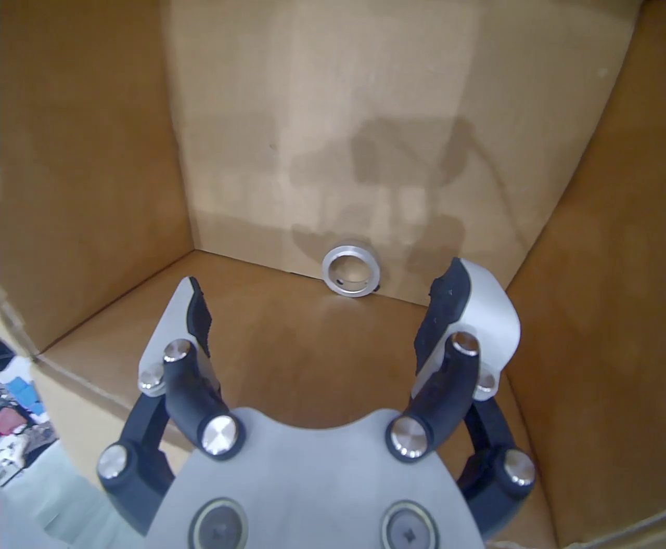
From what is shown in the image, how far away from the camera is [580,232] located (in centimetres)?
12.6

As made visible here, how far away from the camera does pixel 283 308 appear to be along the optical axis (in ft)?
0.649

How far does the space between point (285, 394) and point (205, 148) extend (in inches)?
7.65

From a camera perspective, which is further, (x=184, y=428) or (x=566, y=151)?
(x=566, y=151)

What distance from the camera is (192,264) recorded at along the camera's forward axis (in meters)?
0.232

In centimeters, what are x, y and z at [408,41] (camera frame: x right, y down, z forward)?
(5.0, -12.8, 13.1)

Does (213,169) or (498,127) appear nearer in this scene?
(498,127)

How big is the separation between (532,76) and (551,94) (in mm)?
15

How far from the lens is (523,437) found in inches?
5.04

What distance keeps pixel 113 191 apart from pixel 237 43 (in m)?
0.131

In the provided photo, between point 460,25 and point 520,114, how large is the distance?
2.34 inches

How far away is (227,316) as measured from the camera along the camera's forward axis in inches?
7.22

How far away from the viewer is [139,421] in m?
0.071

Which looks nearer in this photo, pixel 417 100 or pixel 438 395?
pixel 438 395

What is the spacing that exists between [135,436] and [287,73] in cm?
20.0

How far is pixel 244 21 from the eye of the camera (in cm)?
14.8

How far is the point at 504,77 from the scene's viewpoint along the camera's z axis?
0.126 meters

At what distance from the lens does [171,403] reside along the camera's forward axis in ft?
0.221

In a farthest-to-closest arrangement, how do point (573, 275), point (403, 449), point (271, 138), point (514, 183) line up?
point (271, 138) → point (514, 183) → point (573, 275) → point (403, 449)

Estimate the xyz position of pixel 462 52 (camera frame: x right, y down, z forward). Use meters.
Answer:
(0.079, -0.119, 0.126)

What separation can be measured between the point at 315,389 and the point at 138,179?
0.195 metres

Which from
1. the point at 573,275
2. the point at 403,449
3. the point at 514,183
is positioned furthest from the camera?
the point at 514,183

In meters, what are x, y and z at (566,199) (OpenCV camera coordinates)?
(0.154, -0.042, 0.142)
